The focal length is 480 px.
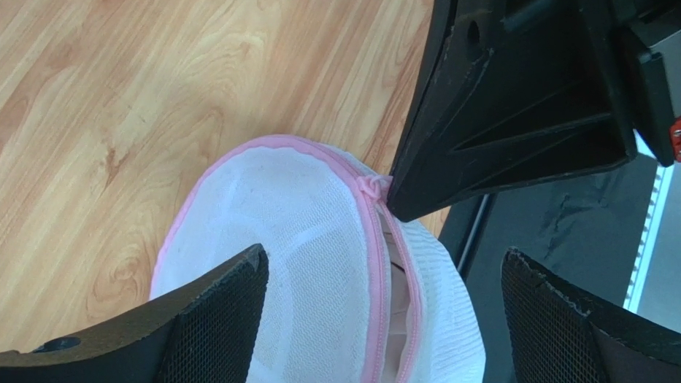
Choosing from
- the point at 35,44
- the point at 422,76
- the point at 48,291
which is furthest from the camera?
the point at 35,44

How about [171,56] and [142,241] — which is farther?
[171,56]

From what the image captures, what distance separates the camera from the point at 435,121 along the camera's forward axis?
0.13 m

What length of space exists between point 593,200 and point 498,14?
0.28m

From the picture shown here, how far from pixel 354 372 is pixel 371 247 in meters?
0.04

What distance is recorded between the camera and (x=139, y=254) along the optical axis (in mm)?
288

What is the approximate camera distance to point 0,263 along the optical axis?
0.912 ft

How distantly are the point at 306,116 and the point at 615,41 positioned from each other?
0.23 meters

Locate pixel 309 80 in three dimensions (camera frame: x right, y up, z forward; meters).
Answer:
(-0.020, 0.075, 0.324)

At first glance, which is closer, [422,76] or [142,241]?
[422,76]

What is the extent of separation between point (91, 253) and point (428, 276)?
0.21 meters

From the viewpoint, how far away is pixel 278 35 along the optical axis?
327 mm

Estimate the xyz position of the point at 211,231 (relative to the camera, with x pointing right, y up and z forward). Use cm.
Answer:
(-5.7, -1.8, 21.7)

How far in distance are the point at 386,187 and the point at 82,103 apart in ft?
0.73

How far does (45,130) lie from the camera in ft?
0.97

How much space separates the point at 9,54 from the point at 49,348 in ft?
0.95

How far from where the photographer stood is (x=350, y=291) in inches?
6.30

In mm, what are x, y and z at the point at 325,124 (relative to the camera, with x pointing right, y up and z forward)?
(-9, 45, 319)

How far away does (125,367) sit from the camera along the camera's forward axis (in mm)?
72

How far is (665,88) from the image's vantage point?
0.326 ft

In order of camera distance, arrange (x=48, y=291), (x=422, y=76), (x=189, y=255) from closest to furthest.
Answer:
(x=422, y=76), (x=189, y=255), (x=48, y=291)

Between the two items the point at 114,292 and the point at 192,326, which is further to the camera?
the point at 114,292

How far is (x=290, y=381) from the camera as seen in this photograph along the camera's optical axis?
0.555 ft
